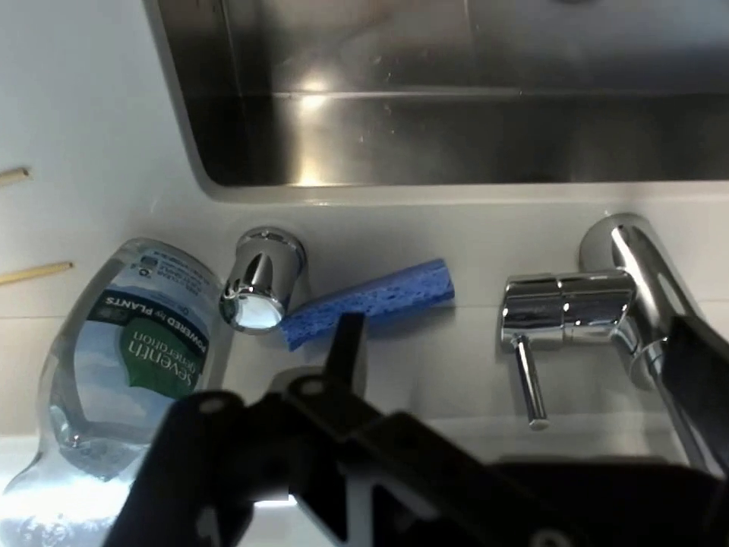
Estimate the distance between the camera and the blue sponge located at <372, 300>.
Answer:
approximately 0.343 meters
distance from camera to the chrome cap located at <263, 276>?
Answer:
approximately 0.356 meters
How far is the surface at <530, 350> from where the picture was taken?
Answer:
approximately 0.326 meters
